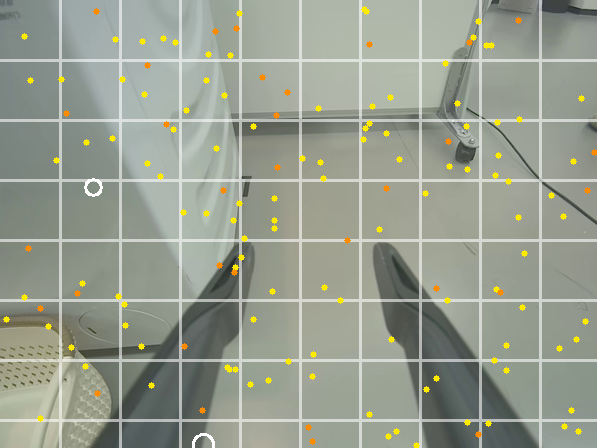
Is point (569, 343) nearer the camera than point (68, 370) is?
No
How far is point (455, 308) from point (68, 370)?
Roughly 20.2 in in a straight line.
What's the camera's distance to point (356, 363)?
Approximately 16.3 in.
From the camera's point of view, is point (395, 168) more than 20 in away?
Yes
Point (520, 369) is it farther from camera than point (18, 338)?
Yes
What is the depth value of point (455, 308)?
The depth is 18.6 in.
